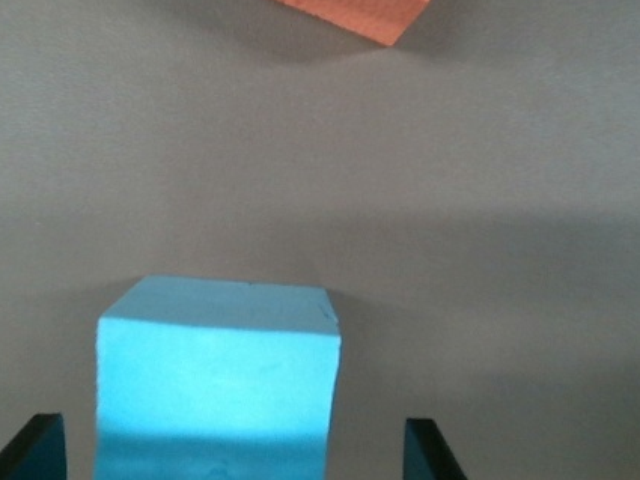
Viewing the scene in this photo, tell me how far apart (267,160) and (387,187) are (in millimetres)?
43

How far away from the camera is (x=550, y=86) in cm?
20.3

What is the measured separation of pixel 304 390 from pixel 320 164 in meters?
0.083

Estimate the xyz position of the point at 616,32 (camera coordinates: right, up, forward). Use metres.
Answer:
(0.101, 0.071, 0.202)

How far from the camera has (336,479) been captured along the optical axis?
21.5cm

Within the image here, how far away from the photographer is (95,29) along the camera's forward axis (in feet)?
0.627

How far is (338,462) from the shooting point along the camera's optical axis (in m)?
0.214

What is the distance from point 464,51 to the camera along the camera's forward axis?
0.200 m

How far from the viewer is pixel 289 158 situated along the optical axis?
200 mm

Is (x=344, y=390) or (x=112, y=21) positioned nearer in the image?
(x=112, y=21)

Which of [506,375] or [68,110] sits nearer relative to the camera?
[68,110]

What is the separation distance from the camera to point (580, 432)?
218 mm

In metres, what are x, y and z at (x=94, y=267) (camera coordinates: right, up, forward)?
(-0.080, -0.010, 0.200)

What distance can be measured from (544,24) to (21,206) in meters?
0.191

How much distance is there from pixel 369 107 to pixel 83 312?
0.405ft

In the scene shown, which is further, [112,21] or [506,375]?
[506,375]

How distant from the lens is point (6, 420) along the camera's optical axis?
0.205 m

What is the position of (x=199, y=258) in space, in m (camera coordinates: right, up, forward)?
(-0.042, -0.006, 0.202)

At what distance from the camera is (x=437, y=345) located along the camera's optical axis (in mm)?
211

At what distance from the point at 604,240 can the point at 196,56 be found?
0.155m
